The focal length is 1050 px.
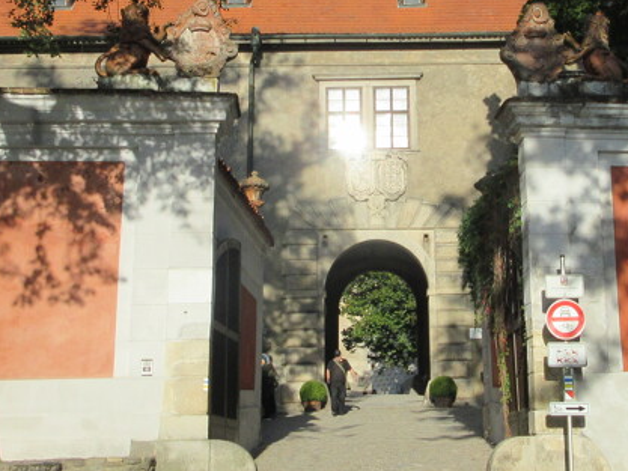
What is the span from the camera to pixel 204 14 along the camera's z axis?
42.2 feet

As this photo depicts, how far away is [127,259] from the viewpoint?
12.3 meters

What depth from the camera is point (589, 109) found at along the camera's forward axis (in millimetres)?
12389

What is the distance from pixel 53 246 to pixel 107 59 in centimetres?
232

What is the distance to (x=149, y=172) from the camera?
40.7 feet

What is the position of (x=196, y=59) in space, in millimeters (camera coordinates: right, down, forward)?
(-1396, -2123, 12686)

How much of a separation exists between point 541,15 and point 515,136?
152 centimetres

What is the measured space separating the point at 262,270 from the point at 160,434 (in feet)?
29.2

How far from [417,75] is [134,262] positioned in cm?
1485

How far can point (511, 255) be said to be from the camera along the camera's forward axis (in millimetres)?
13712

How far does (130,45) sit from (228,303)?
13.5ft

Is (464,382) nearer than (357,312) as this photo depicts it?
Yes

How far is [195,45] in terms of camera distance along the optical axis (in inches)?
499

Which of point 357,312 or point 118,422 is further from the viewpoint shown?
point 357,312

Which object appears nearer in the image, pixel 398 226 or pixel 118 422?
pixel 118 422

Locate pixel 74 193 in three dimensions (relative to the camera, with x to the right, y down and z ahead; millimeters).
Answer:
(-2735, -508, 12473)

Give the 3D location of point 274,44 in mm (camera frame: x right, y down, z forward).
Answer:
(-960, -4772, 26100)

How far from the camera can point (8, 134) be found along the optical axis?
12527 mm

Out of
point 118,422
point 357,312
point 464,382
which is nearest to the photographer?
point 118,422

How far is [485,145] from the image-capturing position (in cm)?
2545

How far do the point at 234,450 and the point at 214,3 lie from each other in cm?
545

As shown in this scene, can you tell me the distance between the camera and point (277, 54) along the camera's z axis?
26.2m

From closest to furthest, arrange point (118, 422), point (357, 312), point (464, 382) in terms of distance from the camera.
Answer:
point (118, 422)
point (464, 382)
point (357, 312)
